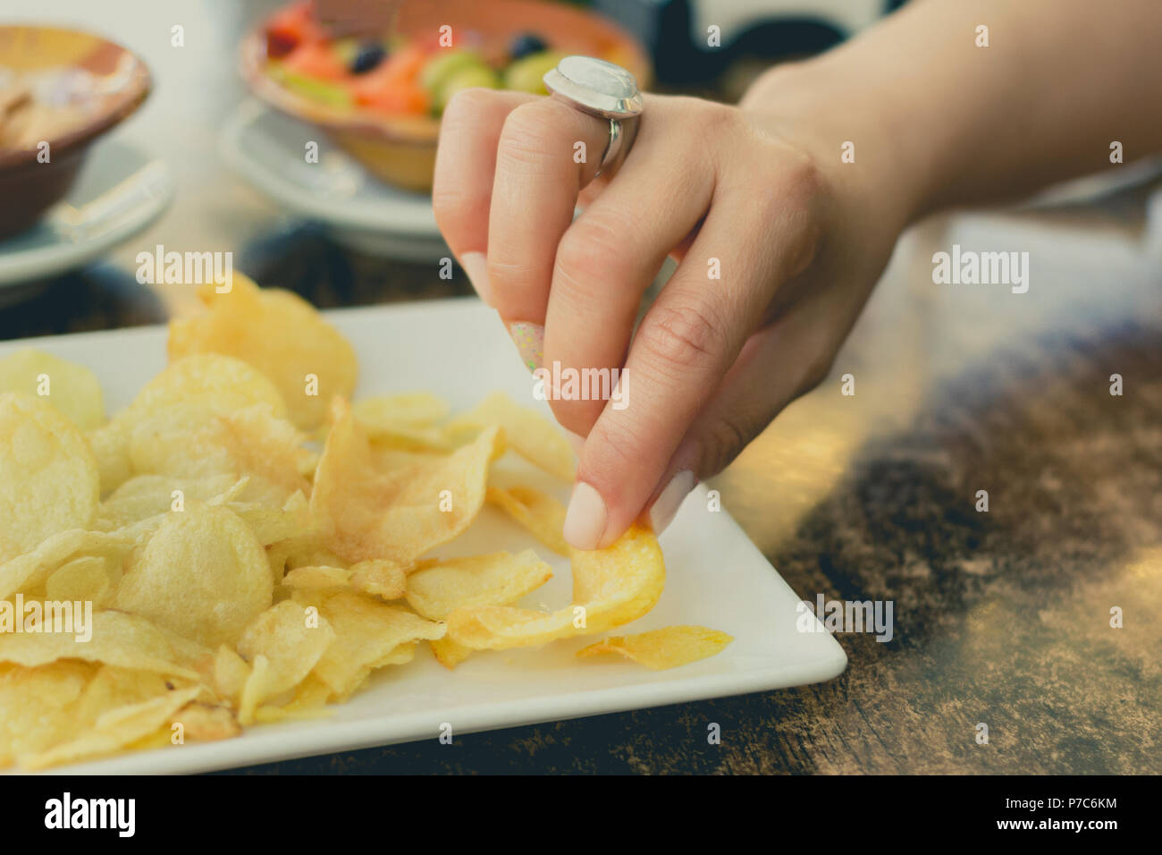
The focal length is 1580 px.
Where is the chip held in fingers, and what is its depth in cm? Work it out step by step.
Pixel: (592, 606)
Edge pixels: (461, 643), (663, 564)
Size in the image = sqrt((663 - 461)^2 + (643 - 564)^2) = 217 px
True size: about 4.7 cm
Distance = focal length * true size / size in the image = 1580 * 4.7 / 217 = 34.2 cm
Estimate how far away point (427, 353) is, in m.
0.467
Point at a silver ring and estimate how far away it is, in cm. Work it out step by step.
Pixel: (601, 101)
Edge pixels: (570, 56), (630, 148)
Size in the image = sqrt((630 - 570)^2 + (148 - 56)^2) = 110 px
True size: about 2.4 cm
Distance = focal length * true size / size in the image = 1580 * 2.4 / 110 = 34.5 cm
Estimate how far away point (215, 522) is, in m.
0.339
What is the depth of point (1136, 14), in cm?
50.3
